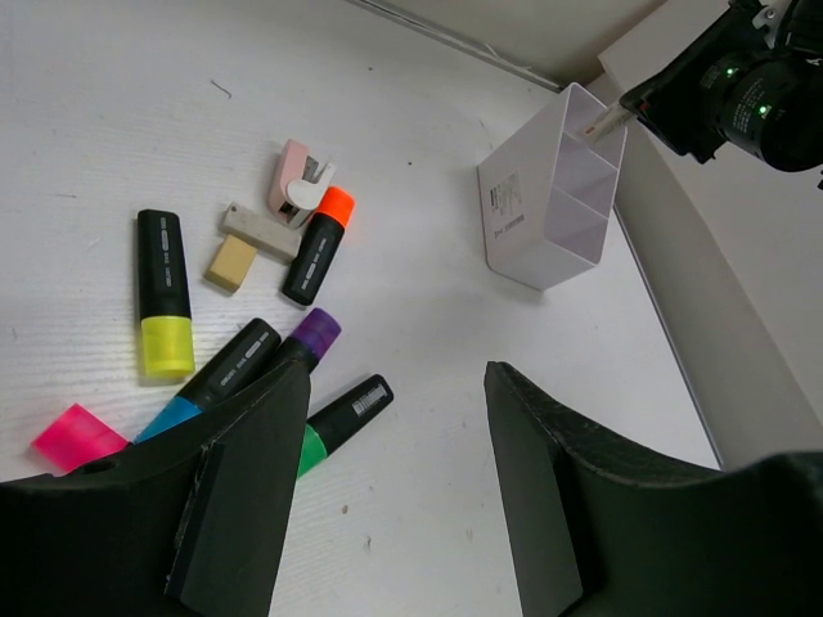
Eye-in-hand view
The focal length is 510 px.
**What's the remaining forward stroke to the green marker?
A. 14.4 cm B. 7.6 cm**
B

**The green marker: left or right of the hand?
A. left B. right**
A

